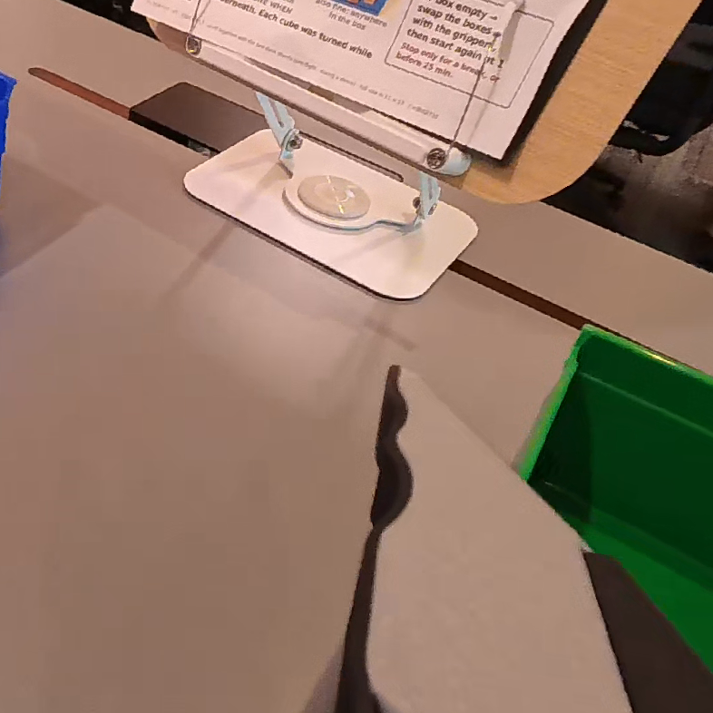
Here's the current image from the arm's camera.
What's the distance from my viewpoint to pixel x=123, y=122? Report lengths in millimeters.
Approximately 682 mm
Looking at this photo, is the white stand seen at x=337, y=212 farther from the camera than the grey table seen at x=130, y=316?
Yes
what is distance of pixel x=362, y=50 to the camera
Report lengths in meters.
Approximately 0.504 m
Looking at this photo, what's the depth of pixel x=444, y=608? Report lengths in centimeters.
Approximately 8.3 cm
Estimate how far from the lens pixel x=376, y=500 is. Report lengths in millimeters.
Approximately 119 mm
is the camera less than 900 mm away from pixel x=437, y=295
Yes
